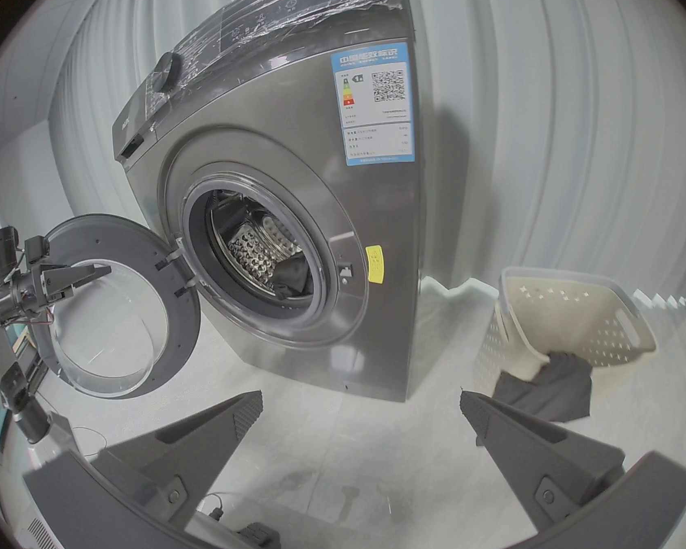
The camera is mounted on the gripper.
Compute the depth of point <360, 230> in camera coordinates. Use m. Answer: 0.247 metres
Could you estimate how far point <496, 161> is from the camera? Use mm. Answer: 576 millimetres
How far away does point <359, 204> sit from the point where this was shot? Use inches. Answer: 8.9 inches
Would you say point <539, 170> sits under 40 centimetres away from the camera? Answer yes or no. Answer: no
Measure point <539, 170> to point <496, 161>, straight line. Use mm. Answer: 149 millimetres
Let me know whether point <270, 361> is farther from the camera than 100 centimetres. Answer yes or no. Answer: no
